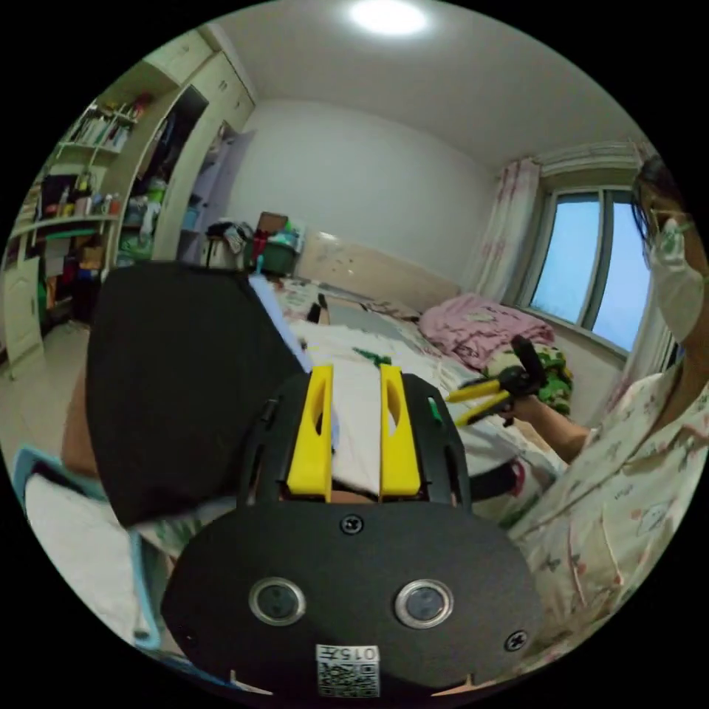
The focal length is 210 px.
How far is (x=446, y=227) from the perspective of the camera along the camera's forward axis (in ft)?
8.484

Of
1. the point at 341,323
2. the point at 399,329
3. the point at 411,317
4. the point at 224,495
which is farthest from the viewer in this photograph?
the point at 411,317

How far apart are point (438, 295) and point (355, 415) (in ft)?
10.068

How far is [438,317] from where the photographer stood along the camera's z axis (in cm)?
182.1

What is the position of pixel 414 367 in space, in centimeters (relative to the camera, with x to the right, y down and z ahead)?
(25.9, 2.2, 89.5)

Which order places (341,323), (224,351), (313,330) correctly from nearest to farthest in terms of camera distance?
(224,351) < (313,330) < (341,323)

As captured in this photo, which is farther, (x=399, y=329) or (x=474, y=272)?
(x=474, y=272)

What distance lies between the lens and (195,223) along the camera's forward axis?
2.074m

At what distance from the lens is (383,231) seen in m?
2.598

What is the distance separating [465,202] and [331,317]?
3.064 meters

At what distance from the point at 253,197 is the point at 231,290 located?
10.274 feet

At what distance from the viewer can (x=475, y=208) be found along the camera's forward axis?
243.0cm

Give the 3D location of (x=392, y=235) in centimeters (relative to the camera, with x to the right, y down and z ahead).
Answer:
(52.2, -182.3, 263.0)

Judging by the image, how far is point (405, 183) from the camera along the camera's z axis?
228.3 cm

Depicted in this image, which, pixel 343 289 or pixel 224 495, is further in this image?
pixel 343 289

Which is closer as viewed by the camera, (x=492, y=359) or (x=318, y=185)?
(x=492, y=359)

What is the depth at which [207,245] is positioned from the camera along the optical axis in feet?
6.358

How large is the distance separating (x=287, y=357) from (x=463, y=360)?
4.546ft

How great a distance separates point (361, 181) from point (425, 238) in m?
1.247

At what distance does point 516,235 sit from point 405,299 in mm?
1795

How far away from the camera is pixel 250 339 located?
0.267 m

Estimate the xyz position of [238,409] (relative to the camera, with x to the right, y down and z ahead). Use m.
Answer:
(-0.112, 0.045, 0.177)

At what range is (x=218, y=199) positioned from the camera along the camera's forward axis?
205.7 cm
